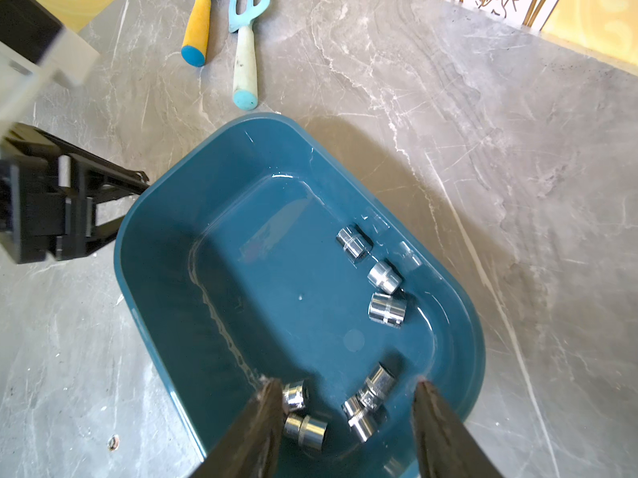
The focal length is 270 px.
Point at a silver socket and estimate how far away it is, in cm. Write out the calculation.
Location: (383, 277)
Endpoints: (373, 267), (396, 290)
Size in pixels = √((396 - 373)² + (290 - 267)²) = 33 px
Physical size ≈ 2.4 cm
Depth = focal length × physical size / size in pixels = 270 × 2.4 / 33 = 19.6 cm
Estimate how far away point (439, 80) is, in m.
0.283
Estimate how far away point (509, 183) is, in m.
0.236
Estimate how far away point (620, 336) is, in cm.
18.9
